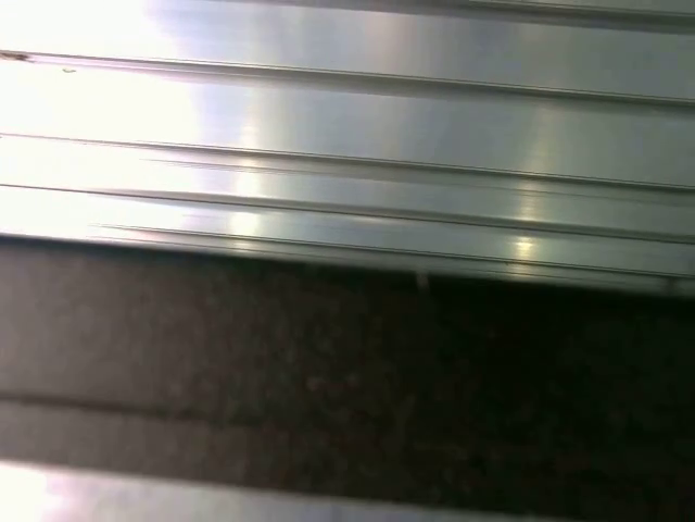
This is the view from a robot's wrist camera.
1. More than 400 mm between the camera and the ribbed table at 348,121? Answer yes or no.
no
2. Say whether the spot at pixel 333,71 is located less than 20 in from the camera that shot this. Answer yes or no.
yes
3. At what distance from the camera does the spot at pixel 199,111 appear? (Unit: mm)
204 mm
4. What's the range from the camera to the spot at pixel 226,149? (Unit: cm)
20.7 cm
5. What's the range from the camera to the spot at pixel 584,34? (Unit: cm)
19.4 cm
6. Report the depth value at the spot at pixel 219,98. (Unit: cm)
20.3 cm
